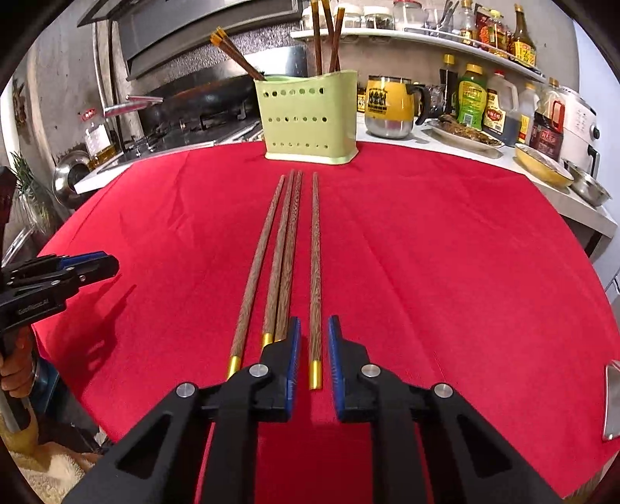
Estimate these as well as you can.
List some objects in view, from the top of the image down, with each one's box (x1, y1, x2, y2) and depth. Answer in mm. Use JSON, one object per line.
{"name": "light green plastic basket", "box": [255, 71, 358, 165], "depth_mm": 279}
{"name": "yellow mug", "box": [365, 76, 431, 138], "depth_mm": 368}
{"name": "plate of food", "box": [426, 115, 505, 152], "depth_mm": 400}
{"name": "brown wooden chopstick", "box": [262, 170, 295, 347], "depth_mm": 137}
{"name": "brown wooden chopstick", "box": [274, 171, 302, 342], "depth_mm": 147}
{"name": "brown wooden chopstick", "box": [309, 173, 322, 390], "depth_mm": 127}
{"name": "brown wooden chopstick", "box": [227, 175, 285, 379], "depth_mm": 131}

